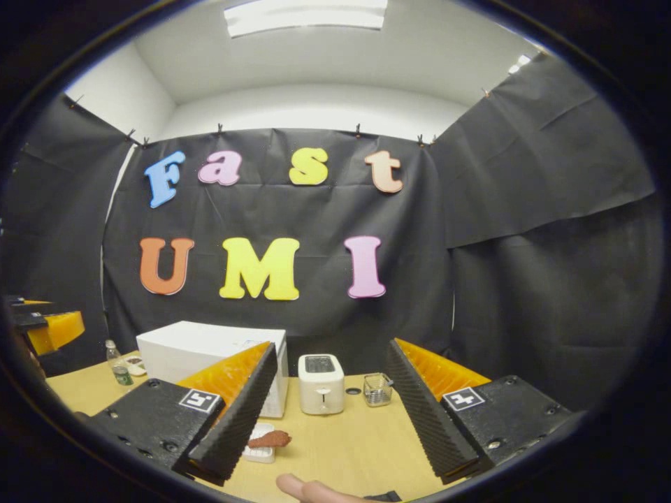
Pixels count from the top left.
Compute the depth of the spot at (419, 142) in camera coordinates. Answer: The camera is separated from the spot at (419, 142) by 1204 millimetres.
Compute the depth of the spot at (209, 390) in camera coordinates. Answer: The camera is separated from the spot at (209, 390) by 73 millimetres.
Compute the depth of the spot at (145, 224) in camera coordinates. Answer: The camera is separated from the spot at (145, 224) by 862 millimetres.
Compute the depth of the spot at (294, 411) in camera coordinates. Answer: The camera is separated from the spot at (294, 411) by 508 millimetres.
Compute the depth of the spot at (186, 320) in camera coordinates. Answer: The camera is separated from the spot at (186, 320) by 834 millimetres.
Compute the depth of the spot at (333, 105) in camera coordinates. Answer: The camera is separated from the spot at (333, 105) by 1311 millimetres.
